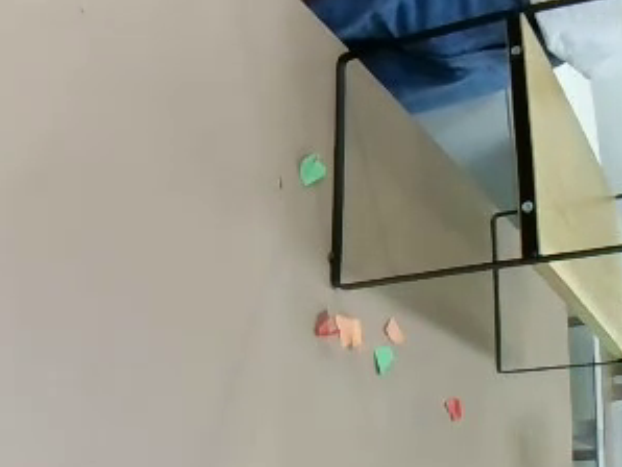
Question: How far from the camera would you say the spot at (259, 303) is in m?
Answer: 0.485

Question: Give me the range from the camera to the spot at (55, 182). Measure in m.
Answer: 0.353

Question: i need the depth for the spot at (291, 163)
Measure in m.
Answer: 0.545

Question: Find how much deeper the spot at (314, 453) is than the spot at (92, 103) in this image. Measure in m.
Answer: 0.125

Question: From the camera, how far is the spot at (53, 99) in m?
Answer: 0.360

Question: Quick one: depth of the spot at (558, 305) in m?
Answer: 1.202

